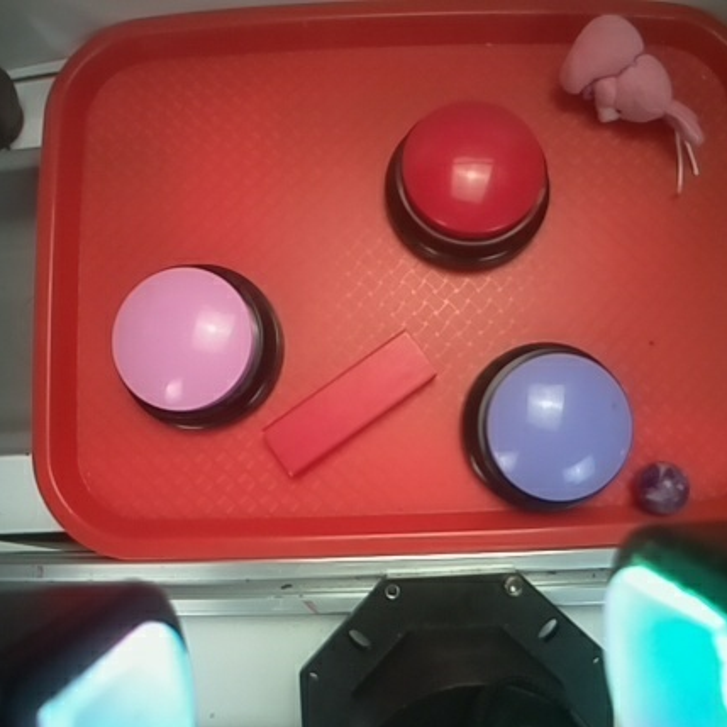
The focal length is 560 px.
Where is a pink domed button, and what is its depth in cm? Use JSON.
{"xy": [190, 339], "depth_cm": 26.9}
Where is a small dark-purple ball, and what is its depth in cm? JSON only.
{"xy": [663, 490], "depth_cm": 27.8}
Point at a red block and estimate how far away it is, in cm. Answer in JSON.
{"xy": [349, 402], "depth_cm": 29.1}
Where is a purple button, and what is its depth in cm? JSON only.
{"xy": [560, 424], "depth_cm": 26.5}
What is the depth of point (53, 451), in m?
0.287
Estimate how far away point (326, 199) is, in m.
0.311
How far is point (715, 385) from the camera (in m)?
0.303
